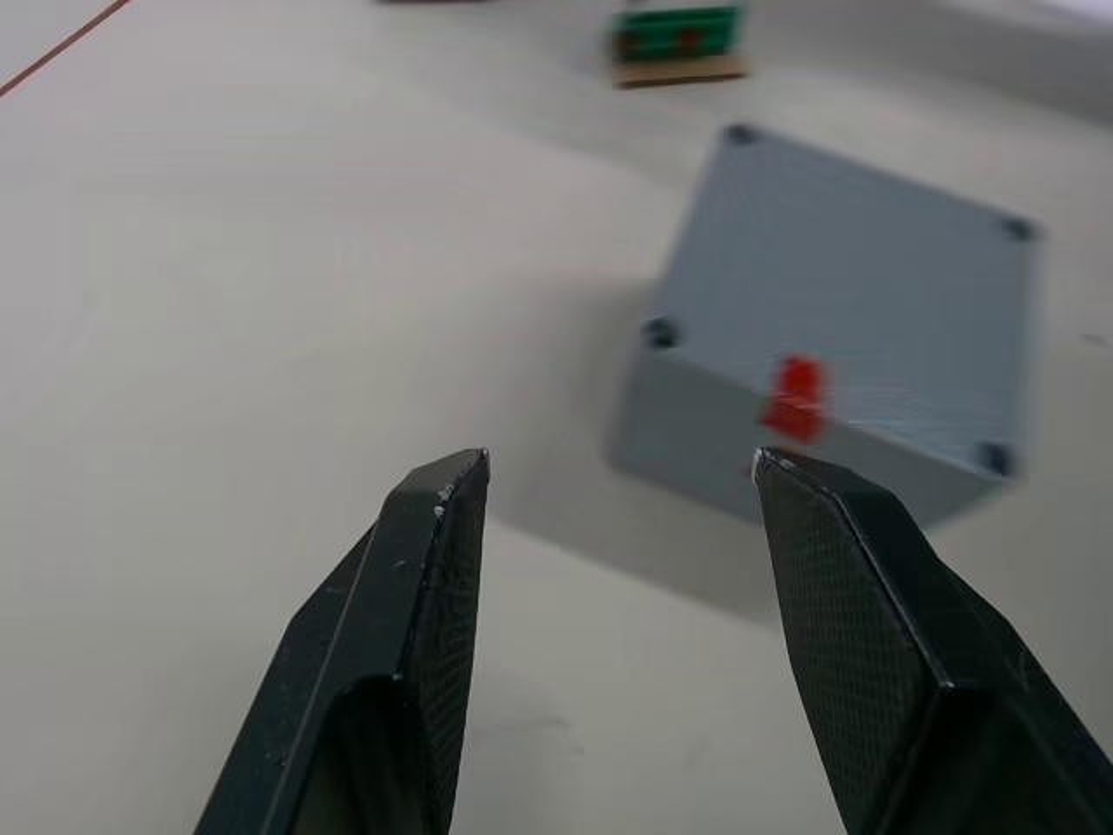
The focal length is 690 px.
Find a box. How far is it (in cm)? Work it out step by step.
Pixel: (837, 317)
Endpoints: (658, 290), (1021, 415)
Apparent size = sqrt((1021 - 658)^2 + (415 - 290)^2) = 384 px
Physical size: about 7.2 cm
Depth = focal length * physical size / apparent size = 690 * 7.2 / 384 = 12.9 cm
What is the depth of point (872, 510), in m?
0.07
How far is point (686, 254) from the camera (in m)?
0.14
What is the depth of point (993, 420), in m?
0.13
